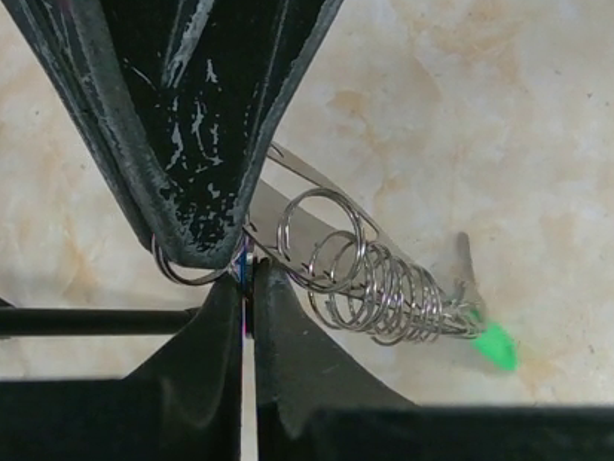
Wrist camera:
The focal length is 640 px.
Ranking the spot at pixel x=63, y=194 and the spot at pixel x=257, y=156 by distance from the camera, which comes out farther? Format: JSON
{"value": "spot at pixel x=63, y=194"}
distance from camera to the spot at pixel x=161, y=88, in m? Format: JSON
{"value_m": 0.099}
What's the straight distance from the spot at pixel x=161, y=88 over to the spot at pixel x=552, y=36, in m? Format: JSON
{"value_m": 0.277}
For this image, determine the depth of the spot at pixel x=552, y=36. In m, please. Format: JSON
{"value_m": 0.323}
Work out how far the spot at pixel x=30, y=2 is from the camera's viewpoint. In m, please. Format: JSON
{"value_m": 0.091}
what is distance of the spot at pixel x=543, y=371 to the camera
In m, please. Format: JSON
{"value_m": 0.308}
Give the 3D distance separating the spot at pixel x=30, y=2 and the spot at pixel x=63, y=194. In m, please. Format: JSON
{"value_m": 0.356}
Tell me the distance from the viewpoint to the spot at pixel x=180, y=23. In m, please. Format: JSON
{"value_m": 0.096}
